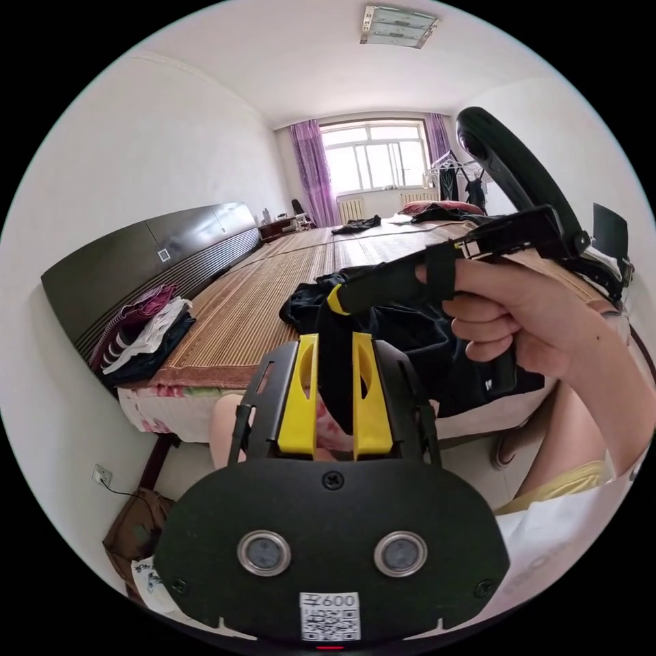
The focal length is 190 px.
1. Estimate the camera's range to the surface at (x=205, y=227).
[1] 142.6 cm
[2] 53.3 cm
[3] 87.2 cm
[1] 142.6 cm
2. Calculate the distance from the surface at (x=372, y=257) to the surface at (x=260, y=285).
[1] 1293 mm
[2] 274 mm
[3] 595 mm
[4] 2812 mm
[3] 595 mm
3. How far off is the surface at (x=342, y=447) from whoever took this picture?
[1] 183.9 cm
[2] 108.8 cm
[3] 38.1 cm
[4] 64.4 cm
[3] 38.1 cm
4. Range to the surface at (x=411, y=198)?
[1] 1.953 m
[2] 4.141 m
[2] 4.141 m
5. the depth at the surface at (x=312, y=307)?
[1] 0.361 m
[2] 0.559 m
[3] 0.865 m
[2] 0.559 m
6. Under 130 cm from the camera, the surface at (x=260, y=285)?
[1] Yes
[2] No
[1] Yes
